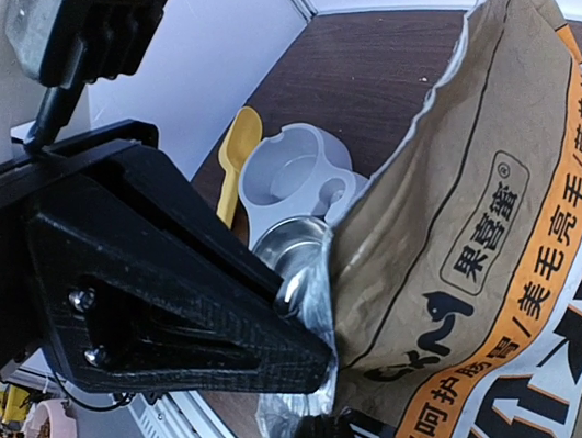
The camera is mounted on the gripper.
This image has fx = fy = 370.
Work out how far the point at <424, 45> is from the camera's viewpoint. I need it in meters. Just the number.
Answer: 0.515
Give an estimate of the distance between the point at <288, 401> and the point at <307, 428>. I need it in meters. Just the number.
Answer: 0.013
What's the extra depth of the point at <47, 419> beyond the point at <64, 262>, in meters? Just the number.
Answer: 0.512
